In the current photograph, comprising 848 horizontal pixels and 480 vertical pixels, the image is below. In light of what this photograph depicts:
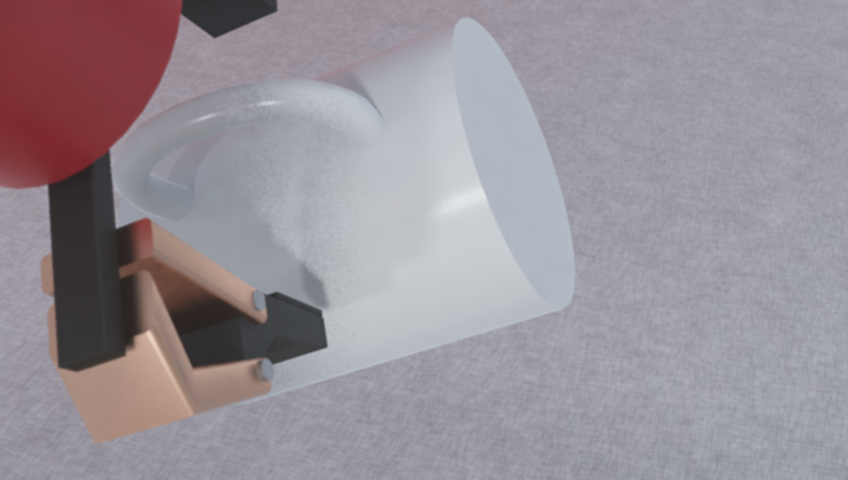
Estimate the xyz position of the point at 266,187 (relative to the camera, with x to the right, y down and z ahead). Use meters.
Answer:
(-0.041, -0.014, 0.293)

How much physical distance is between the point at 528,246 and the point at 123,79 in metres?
0.129

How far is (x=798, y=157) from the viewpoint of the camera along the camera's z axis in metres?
2.195

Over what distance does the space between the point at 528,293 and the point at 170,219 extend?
3.84 inches

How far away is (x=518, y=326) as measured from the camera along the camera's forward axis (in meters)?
1.720

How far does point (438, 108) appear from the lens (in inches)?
10.90

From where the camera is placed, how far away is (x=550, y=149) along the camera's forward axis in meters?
2.229

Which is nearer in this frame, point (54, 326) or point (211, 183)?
point (54, 326)

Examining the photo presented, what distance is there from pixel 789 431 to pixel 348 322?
1.341m

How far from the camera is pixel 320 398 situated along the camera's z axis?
157.6 centimetres

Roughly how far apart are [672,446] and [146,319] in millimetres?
1366

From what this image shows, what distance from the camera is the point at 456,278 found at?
0.931 feet

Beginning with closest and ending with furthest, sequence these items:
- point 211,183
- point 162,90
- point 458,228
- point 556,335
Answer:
point 458,228, point 211,183, point 556,335, point 162,90

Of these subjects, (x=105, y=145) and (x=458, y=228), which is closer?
(x=105, y=145)

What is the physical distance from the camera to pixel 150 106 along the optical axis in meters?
2.408

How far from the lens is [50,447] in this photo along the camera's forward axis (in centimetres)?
149.1

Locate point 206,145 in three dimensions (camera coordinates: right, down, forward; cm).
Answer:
(-6.0, -2.6, 31.1)

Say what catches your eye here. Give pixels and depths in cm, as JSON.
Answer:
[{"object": "mug", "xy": [367, 199], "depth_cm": 28.1}]
